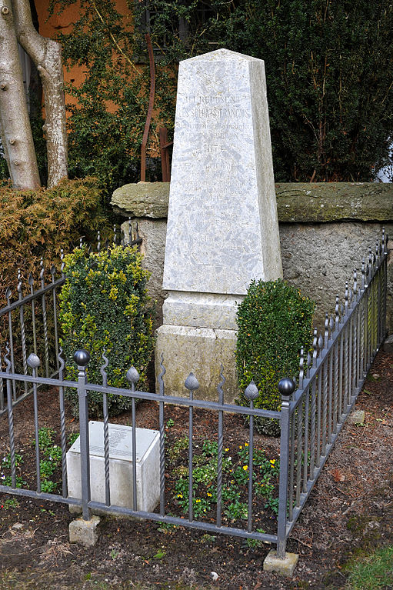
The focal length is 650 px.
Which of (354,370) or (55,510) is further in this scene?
(354,370)

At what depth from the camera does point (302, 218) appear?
547 centimetres

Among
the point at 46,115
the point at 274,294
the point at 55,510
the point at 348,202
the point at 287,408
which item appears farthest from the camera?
the point at 46,115

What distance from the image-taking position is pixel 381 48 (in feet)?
19.0

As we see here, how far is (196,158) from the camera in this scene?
468 cm

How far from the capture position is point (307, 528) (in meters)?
3.32

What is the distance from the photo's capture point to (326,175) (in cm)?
625

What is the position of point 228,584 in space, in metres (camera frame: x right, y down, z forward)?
(0.15, 1.31, 2.96)

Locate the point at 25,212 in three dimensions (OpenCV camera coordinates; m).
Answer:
(-1.35, -0.65, 5.13)

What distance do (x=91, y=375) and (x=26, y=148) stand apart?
293cm

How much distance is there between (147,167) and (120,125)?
1.77 feet

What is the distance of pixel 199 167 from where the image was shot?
468 centimetres

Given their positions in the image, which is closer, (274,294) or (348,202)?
(274,294)

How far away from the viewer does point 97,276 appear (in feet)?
14.5

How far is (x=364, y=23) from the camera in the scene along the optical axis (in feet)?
18.7

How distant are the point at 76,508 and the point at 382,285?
325 cm

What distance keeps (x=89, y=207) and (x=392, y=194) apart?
262cm

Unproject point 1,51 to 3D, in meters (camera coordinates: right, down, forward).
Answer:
(-1.82, -2.28, 6.07)

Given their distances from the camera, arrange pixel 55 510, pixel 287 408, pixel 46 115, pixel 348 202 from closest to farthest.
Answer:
pixel 287 408, pixel 55 510, pixel 348 202, pixel 46 115

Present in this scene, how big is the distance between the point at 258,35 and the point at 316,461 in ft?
13.5

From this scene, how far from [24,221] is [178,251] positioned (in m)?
1.29

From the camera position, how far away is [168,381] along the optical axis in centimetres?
497

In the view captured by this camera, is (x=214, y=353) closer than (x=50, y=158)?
Yes
